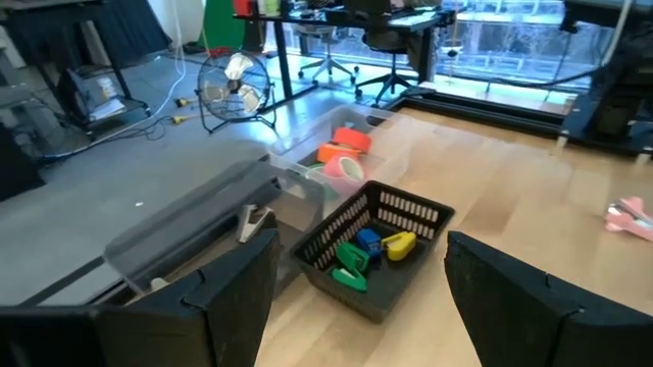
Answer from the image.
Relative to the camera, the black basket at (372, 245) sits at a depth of 37.8 cm.
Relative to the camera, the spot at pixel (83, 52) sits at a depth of 345.5 cm.
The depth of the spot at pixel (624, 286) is 33.4 cm.
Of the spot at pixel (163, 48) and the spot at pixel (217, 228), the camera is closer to the spot at pixel (217, 228).
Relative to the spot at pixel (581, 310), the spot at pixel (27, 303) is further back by 136.5 cm.
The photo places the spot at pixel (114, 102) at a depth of 294.9 cm.
